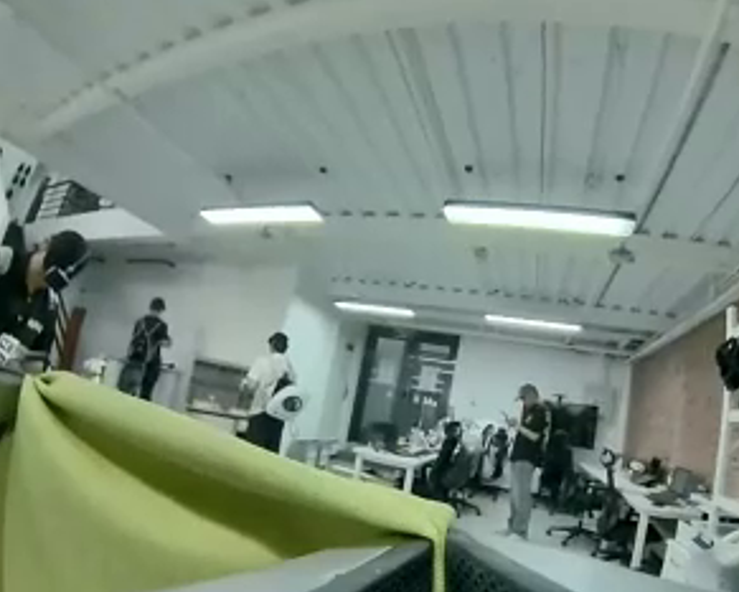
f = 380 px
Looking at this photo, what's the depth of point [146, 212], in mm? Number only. 4502
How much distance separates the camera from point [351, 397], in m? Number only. 5.735
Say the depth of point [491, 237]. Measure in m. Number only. 3.237
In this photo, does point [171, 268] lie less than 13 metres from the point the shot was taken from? Yes
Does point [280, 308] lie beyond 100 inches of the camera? Yes
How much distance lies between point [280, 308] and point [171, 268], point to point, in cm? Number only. 209.9
